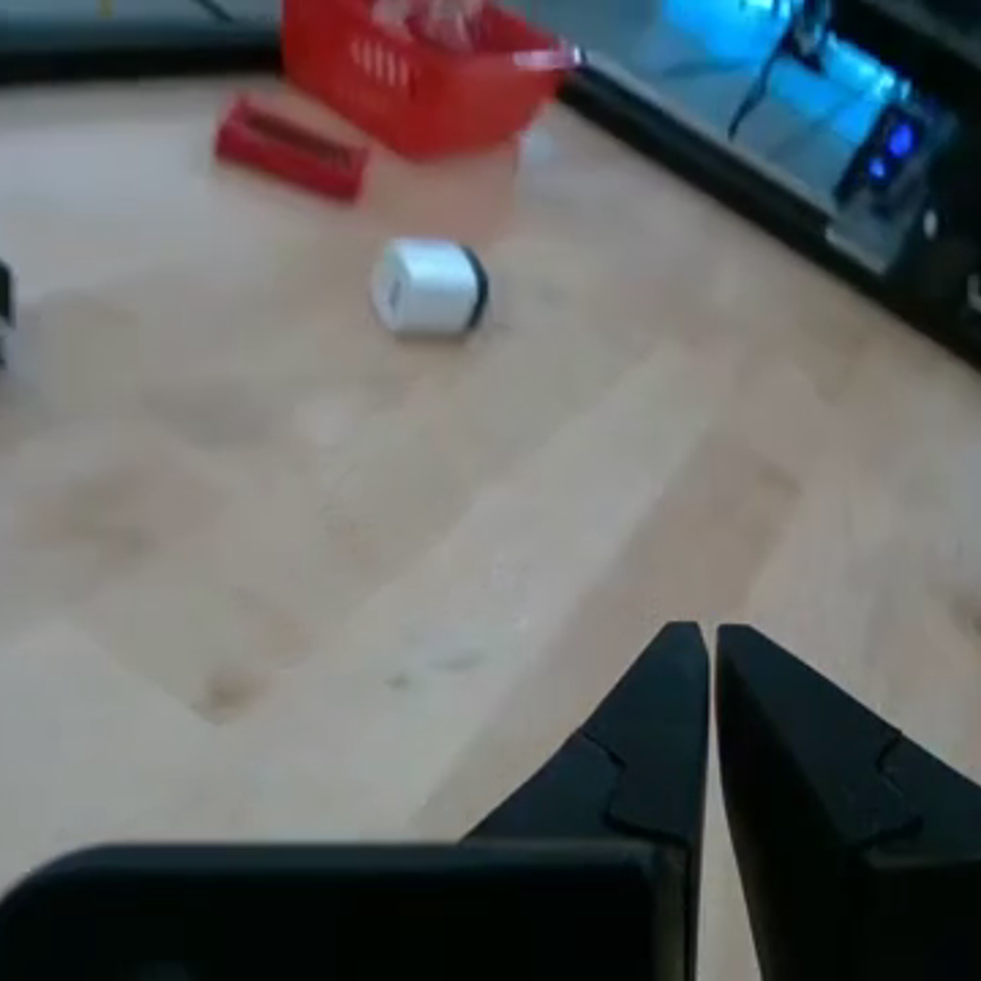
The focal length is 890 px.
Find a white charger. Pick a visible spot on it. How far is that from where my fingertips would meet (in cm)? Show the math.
Where the fingertips would meet: pixel (707, 654), depth ~ 11.0 cm
White charger: pixel (429, 282), depth ~ 32.4 cm
Forward = object depth - fingertip depth = 32.4 - 11.0 = 21.4 cm
Right of the fingertips ~ -8.2 cm
Down from the fingertips ~ -9.9 cm
Straight-line distance = sqrt(forward**2 + right**2 + down**2) = sqrt(21.4**2 + (-8.2)**2 + (-9.9)**2) = 25.0 cm
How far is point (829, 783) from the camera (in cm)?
6.7
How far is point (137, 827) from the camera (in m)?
0.17
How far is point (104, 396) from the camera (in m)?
0.25
